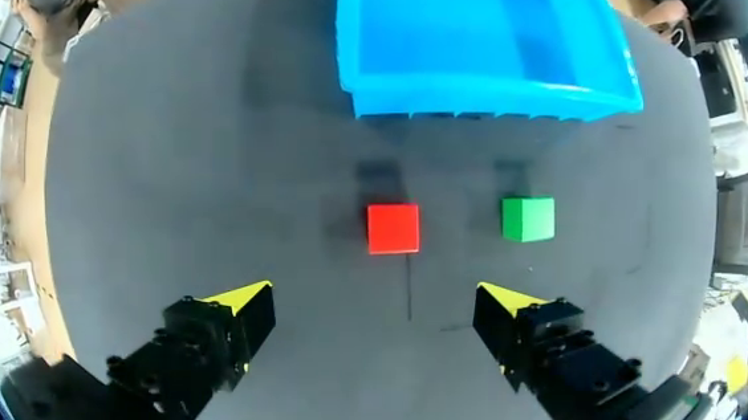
Q1. With only leftward moves allowed in the camera's view, which of the small red cube located at x=391, y=221 or the green cube located at x=527, y=215 should be moved to close the gap between them?
A1. the green cube

Q2. Shifting the green cube located at x=527, y=215 which way, left or right in the camera view, would widen the horizontal gap between it and the small red cube located at x=391, y=221?
A2. right

